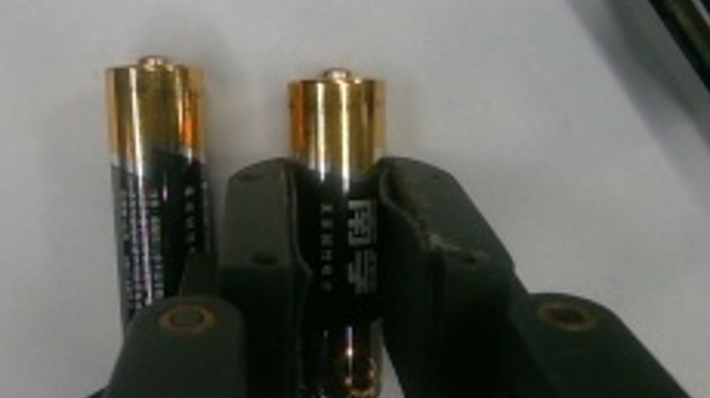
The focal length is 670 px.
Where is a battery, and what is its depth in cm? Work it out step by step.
Position in the image: (152, 87)
Edge pixels: (115, 192), (205, 186)
Apparent span = √((205 − 115)² + (192 − 186)²) = 90 px
True span ≈ 1.3 cm
Distance = focal length × true span / apparent span = 670 × 1.3 / 90 = 9.7 cm
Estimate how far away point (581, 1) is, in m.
0.10
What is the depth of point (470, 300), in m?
0.07
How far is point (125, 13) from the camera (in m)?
0.10
